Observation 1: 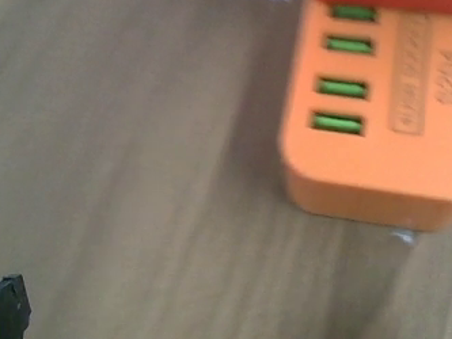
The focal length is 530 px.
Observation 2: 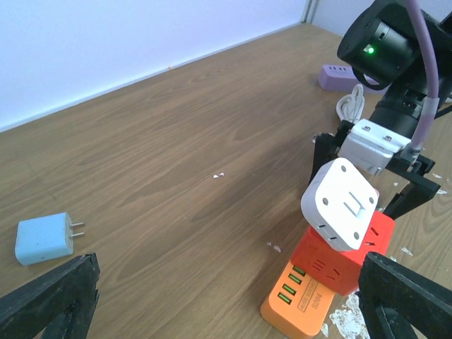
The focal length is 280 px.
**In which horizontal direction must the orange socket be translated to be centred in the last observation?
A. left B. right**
A

